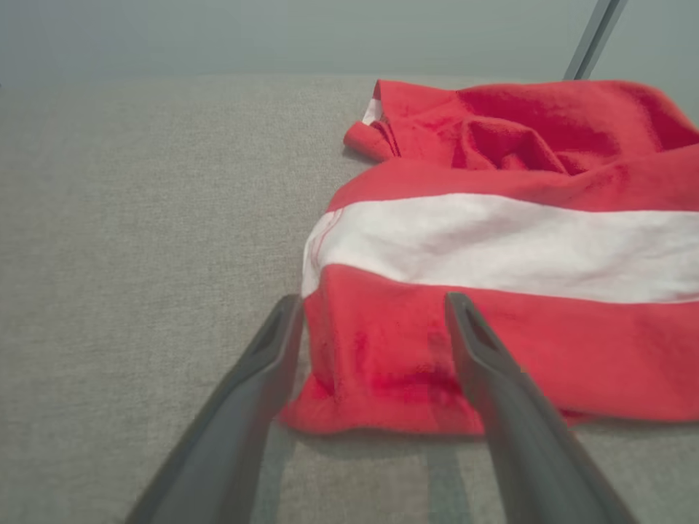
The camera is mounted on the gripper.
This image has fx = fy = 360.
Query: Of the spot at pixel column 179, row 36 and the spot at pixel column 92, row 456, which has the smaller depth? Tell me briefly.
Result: The spot at pixel column 92, row 456 is closer.
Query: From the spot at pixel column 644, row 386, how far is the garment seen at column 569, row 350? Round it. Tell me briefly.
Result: That's roughly 3 cm.
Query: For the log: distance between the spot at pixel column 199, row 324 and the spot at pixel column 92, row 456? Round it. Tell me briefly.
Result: Close to 5 cm.
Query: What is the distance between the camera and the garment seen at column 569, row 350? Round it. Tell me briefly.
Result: Depth: 12 cm.
